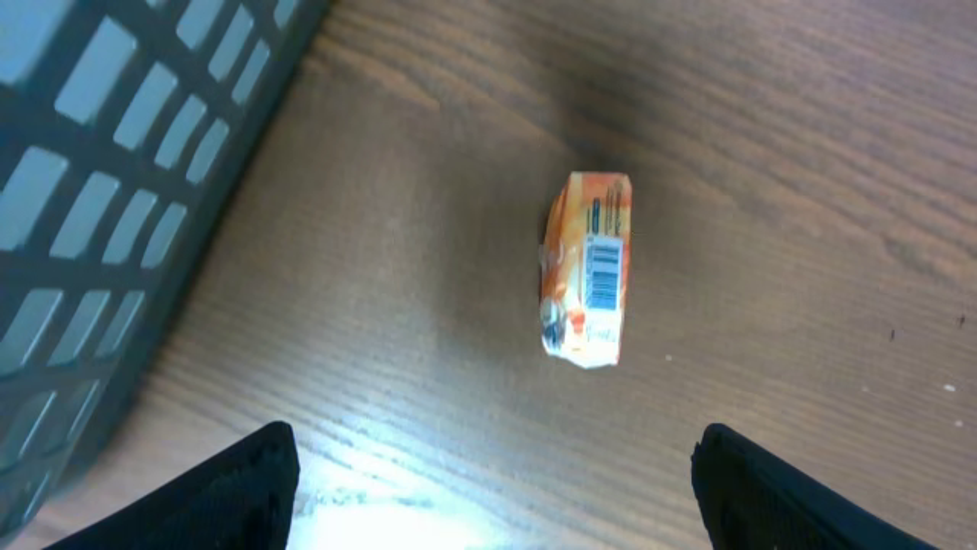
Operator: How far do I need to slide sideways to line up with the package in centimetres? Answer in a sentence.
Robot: The side offset from the fingertips to the package works out to 3.8 cm to the right.
